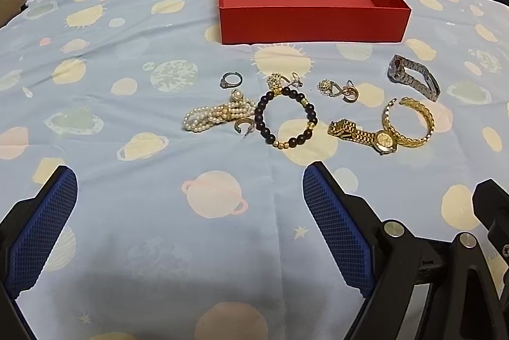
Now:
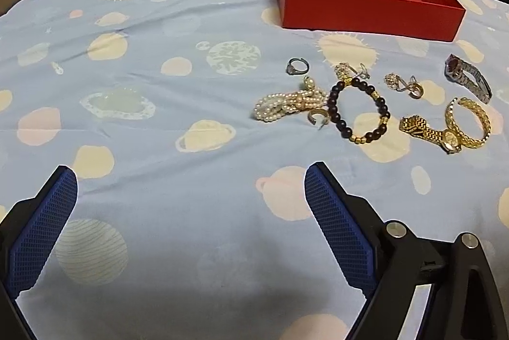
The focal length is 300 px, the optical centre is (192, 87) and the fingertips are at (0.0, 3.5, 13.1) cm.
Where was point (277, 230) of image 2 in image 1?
[198, 226]
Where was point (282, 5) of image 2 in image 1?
[221, 24]
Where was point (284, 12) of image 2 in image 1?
[222, 30]
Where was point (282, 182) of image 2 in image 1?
[206, 185]
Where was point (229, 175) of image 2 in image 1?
[159, 179]
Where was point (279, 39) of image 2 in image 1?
[217, 55]
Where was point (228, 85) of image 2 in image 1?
[167, 101]
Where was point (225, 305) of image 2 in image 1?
[150, 289]
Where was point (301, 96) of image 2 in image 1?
[227, 108]
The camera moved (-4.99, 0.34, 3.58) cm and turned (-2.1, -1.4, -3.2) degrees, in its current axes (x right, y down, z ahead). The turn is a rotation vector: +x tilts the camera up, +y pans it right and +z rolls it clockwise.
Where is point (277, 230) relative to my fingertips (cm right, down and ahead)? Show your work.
Same point in image 1: (198, 226)
Lens distortion: too large to triangulate
Estimated depth ~ 16.7 cm
Right of the camera ~ 5.4 cm
Down from the camera ~ 8.9 cm
From the fingertips = (right, down, depth) - fingertips = (5.4, 8.9, 16.7) - (0.0, 3.5, 13.1) = (5.4, 5.4, 3.6) cm
Between the fingers? no
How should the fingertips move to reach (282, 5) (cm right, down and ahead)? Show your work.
Same point in image 1: (221, 24)
Lens distortion: too large to triangulate
Estimated depth ~ 29.9 cm
Right of the camera ~ 9.6 cm
Down from the camera ~ -8.7 cm
From the fingertips = (right, down, depth) - fingertips = (9.6, -8.7, 29.9) - (0.0, 3.5, 13.1) = (9.6, -12.2, 16.8) cm
Between the fingers? no
